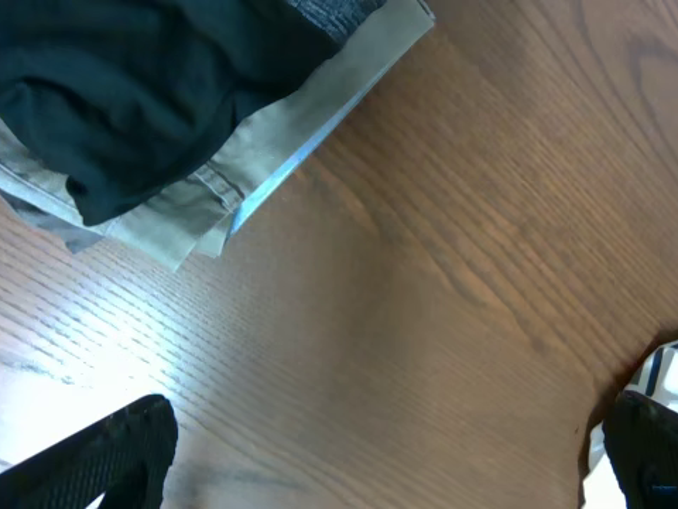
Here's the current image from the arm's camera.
<question>How big a vertical shift, in the gripper's frame, aims the gripper at the shorts at (120, 85)?
A. 5.1 centimetres down B. 5.1 centimetres up</question>
<answer>B.</answer>
<question>How far does the arm still need to advance before the fingertips are even with the shorts at (120, 85)?
A. 14.0 centimetres B. 8.1 centimetres</question>
<answer>A.</answer>
<question>I need to center on the shorts at (120, 85). Shift left or right?
A. right B. left</question>
<answer>B.</answer>
